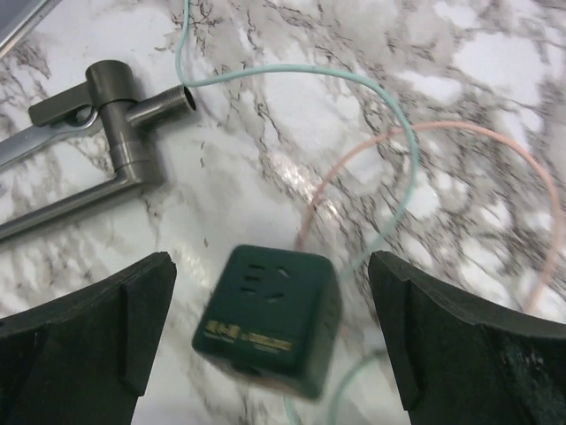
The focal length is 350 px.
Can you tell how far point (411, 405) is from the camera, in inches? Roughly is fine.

4 in

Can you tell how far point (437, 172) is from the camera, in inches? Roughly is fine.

8 in

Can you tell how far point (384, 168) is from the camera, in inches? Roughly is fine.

9 in

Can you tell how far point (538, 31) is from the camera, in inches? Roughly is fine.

8 in

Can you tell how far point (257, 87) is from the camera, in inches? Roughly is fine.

9 in

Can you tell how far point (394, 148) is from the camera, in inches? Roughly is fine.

9 in

